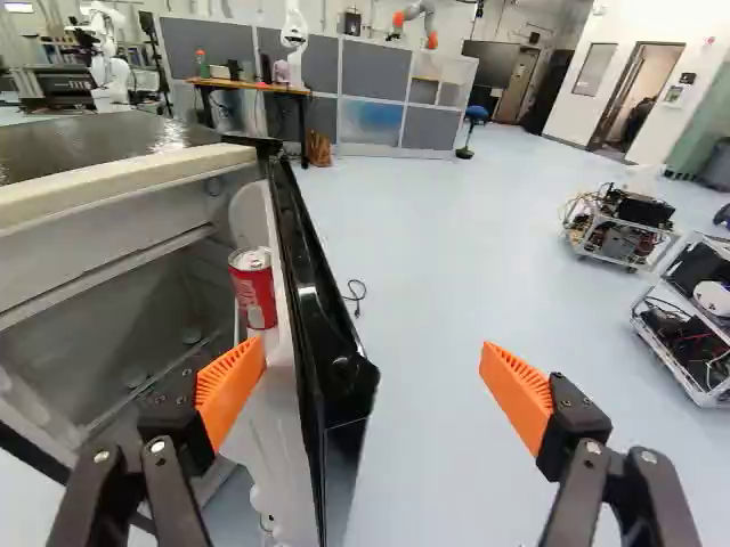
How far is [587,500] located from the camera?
85 millimetres

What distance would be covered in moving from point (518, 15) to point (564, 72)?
2007 mm

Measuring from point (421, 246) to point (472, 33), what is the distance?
28.459ft

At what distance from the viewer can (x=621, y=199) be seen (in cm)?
172.0

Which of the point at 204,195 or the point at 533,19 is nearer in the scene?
the point at 204,195

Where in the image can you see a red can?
(252, 287)

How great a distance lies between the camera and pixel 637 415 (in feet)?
3.456

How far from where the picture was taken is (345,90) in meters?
3.154

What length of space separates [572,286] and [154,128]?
2088 mm

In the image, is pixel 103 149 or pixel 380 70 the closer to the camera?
pixel 103 149

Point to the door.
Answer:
(311, 309)

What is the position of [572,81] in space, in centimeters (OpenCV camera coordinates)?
(479.8, -496.4, 653.2)

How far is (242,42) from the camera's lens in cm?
262.1

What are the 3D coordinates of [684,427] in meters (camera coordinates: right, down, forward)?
(1.215, 0.568, 1.025)

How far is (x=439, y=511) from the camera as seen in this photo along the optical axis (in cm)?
75.3

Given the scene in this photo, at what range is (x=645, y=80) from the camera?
17.621 ft

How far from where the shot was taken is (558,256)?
2.035m

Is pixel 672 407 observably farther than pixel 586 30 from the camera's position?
No

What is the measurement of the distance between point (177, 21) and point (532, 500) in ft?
13.471
